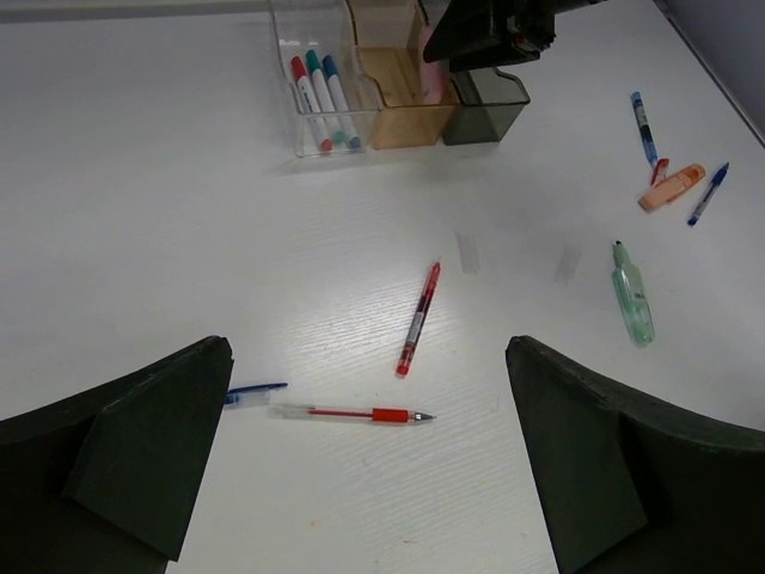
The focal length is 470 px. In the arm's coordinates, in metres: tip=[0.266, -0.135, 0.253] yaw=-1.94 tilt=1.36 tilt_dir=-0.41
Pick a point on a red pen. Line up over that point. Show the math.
Red pen: pixel (410, 346)
Spot straight below the gripper: (315, 452)
Gap right in the image ≈ 0.076 m
Gap up in the image ≈ 0.088 m
Image right, in the arm's axes = (cos(yaw), sin(yaw)) = (cos(-1.94), sin(-1.94)) = (-0.361, -0.933)
Image up, in the arm's axes = (-sin(yaw), cos(yaw)) = (0.933, -0.361)
Move = gap right × image right + gap up × image up = 0.076 × (-0.361, -0.933) + 0.088 × (0.933, -0.361) = (0.055, -0.103) m
New position = tip + move = (0.266, -0.135) + (0.055, -0.103) = (0.321, -0.238) m
Distance to move = √(0.055² + (-0.103)²) = 0.117 m
Lined up before the move (within 0.02 m)? 0.117 ≥ 0.02, so no
